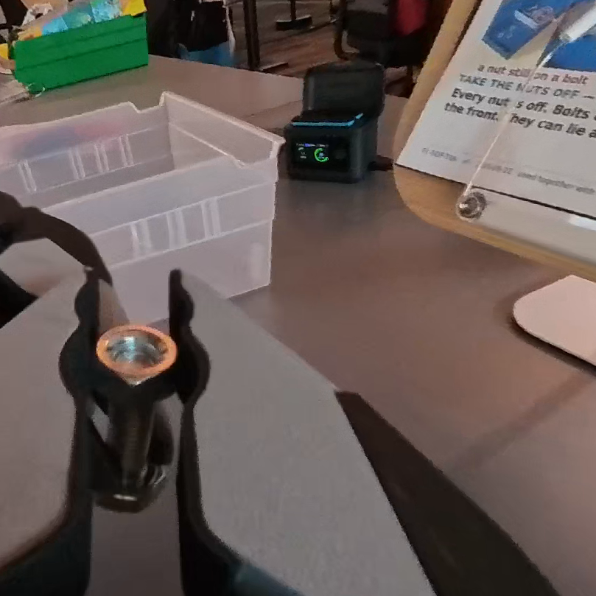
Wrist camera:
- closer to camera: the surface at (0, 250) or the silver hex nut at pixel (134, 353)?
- The silver hex nut at pixel (134, 353).
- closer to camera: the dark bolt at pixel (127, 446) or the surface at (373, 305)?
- The dark bolt at pixel (127, 446).
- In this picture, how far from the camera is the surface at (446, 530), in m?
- 0.079m.
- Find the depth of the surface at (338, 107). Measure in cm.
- 60.0cm.
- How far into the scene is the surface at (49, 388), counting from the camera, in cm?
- 8.6cm.
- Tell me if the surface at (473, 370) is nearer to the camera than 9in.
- No.
